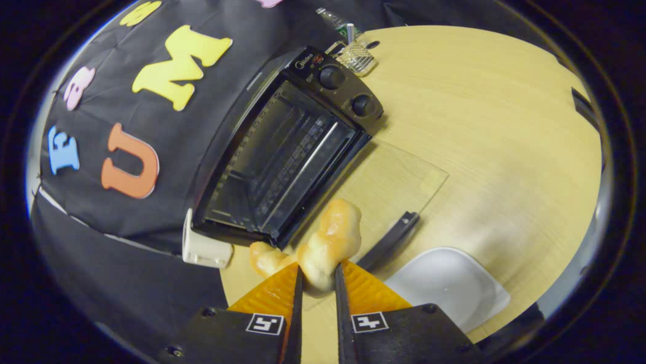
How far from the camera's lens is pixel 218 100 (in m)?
0.586

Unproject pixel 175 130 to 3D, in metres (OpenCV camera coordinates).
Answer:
(-0.561, -0.228, 0.563)

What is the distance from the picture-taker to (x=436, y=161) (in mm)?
236

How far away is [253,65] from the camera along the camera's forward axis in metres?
0.564

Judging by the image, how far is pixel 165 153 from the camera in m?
0.579

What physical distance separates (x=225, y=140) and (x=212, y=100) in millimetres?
515

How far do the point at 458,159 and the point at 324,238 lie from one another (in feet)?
0.690

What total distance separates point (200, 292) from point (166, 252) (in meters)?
0.271

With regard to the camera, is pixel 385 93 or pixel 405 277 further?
pixel 385 93

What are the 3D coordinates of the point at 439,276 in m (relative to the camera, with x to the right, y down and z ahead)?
(0.135, 0.122, 0.169)

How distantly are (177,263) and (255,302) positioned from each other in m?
0.872

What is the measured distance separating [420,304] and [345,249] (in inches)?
5.91

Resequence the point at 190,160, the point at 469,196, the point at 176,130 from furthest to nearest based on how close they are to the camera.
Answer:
the point at 190,160 → the point at 176,130 → the point at 469,196

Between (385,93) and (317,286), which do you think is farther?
(385,93)

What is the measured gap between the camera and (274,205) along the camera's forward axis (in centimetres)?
35.3

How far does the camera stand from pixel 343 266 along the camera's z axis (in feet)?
0.405

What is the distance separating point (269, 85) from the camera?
0.213 metres

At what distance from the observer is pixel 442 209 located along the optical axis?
0.207 metres

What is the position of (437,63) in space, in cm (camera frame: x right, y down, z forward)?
(23.8, -27.8, 27.6)

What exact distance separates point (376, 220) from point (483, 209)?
0.154 metres

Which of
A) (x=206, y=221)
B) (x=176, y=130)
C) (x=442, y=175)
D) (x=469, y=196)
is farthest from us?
(x=176, y=130)

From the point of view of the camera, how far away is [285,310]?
0.238ft
